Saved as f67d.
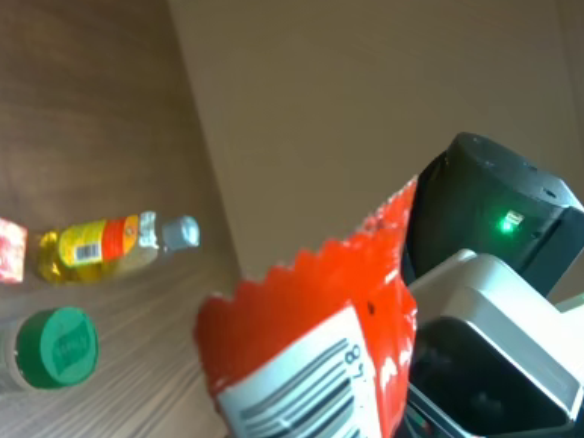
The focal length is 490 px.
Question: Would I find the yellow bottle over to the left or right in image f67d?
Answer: left

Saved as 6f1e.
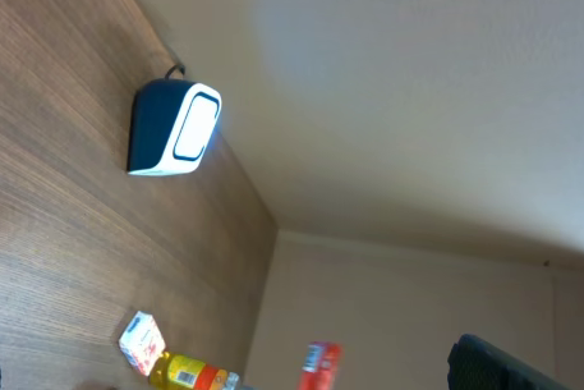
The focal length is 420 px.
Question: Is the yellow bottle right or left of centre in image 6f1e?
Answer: left

